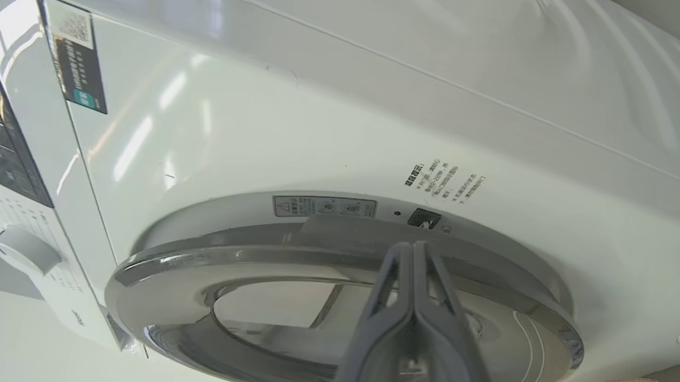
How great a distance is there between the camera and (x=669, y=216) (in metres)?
0.235

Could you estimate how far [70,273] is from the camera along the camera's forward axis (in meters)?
0.420

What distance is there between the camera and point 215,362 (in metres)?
0.483

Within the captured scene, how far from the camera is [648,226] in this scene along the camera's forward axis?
0.237 meters

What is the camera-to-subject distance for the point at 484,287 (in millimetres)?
242

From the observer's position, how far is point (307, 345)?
50.7cm
